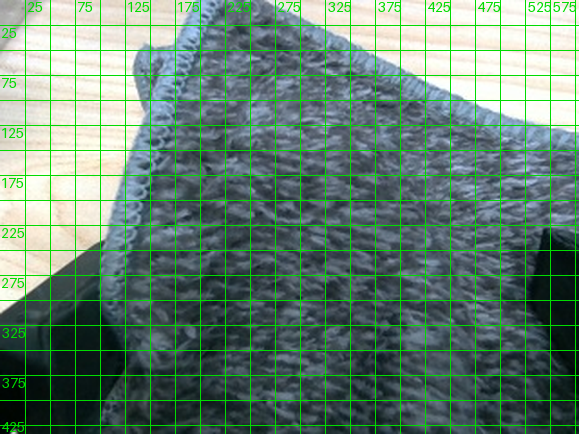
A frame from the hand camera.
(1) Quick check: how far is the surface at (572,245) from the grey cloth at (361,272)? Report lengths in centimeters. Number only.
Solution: 3.9
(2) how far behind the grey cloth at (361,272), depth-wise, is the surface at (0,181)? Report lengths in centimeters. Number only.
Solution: 4.4
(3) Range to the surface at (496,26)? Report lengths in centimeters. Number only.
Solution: 15.2
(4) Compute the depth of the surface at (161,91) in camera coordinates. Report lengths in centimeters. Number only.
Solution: 7.6
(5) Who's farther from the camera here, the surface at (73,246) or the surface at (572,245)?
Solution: surface at (73,246)
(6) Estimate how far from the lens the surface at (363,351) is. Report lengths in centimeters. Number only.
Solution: 7.0
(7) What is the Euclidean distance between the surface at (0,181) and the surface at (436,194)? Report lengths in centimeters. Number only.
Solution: 11.9
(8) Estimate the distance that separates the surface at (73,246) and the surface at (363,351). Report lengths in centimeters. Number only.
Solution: 8.0
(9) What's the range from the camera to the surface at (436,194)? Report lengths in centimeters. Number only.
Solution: 8.5
